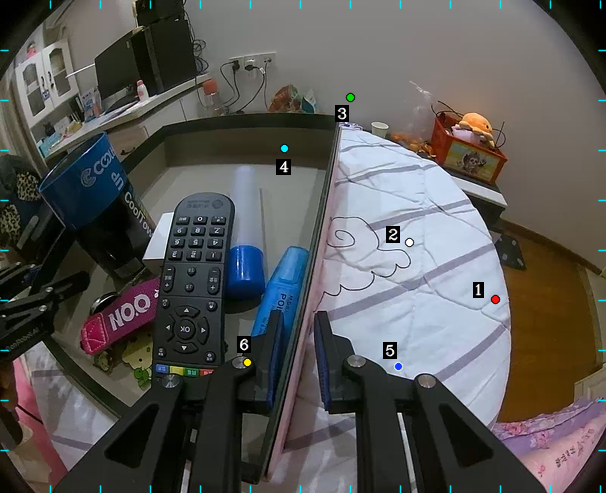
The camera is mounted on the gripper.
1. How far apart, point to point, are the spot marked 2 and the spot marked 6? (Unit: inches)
6.1
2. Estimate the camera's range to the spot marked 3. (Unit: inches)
33.5
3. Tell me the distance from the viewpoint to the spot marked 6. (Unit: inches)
3.0
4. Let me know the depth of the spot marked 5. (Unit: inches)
4.8
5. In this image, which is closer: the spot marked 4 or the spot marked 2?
spot marked 2
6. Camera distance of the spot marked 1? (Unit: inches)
5.4
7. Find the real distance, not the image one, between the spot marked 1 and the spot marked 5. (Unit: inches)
4.2
